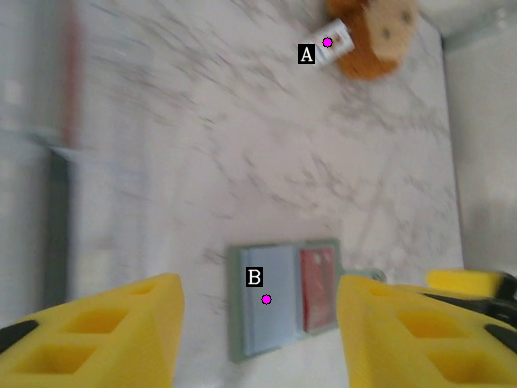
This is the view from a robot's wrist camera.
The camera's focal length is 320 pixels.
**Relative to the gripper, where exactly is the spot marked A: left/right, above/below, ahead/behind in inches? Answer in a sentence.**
Move the gripper 3.1 inches right, 1.7 inches up and 14.2 inches forward.

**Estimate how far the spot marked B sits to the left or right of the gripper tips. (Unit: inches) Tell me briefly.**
Best guess: 0.2 inches right.

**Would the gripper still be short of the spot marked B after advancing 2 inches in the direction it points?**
Yep.

